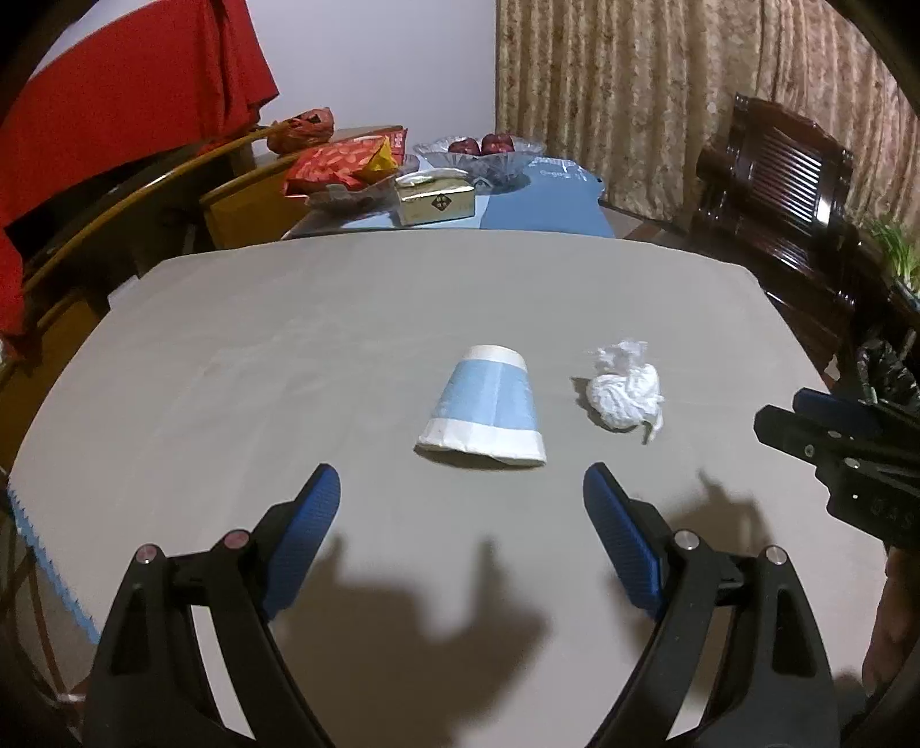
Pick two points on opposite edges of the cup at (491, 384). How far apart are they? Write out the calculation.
True size ≈ 7.7 cm
Endpoints: (480, 456), (498, 345)
Apparent size = √((498 − 480)² + (456 − 345)²) = 112 px
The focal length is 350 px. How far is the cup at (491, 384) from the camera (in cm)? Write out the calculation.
Distance from the camera = focal length × true size ÷ apparent size = 350 × 7.7 ÷ 112 = 24.1 cm
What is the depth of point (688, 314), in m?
0.341
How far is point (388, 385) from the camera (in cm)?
29.1
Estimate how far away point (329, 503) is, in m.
0.103
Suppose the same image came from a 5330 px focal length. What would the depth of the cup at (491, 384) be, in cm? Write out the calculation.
Distance from the camera = focal length × true size ÷ apparent size = 5330 × 7.7 ÷ 112 = 366.4 cm
